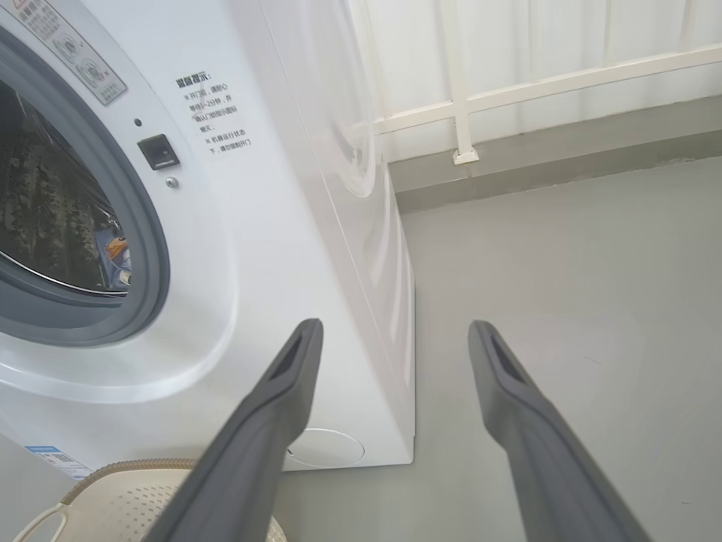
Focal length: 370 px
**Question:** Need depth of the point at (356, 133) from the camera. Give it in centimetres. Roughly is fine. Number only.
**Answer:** 44

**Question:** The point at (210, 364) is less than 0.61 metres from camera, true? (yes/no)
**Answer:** Yes

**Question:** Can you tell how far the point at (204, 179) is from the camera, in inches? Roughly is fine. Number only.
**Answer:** 10

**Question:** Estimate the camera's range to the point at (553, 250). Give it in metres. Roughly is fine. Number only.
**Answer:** 0.71

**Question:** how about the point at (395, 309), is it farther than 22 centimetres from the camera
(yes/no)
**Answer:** Yes

